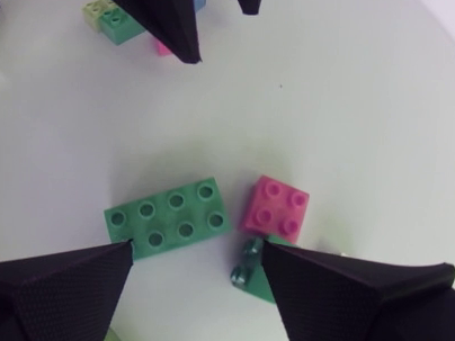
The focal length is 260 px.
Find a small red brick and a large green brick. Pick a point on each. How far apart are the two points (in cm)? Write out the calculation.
Small red brick: at (277, 208), depth ≈ 13.5 cm
Large green brick: at (169, 217), depth ≈ 12.9 cm
Gap in the image plane ≈ 5.8 cm
Depth gap = 13.5 - 12.9 = 0.6 cm
Straight-line distance = sqrt(gap in the image plane^2 + depth gap^2) = sqrt(5.8^2 + 0.6^2) = 5.8 cm
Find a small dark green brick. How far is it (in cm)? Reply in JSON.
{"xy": [252, 272], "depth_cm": 11.3}
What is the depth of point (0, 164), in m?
0.154
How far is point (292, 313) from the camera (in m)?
0.084
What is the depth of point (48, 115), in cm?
16.8
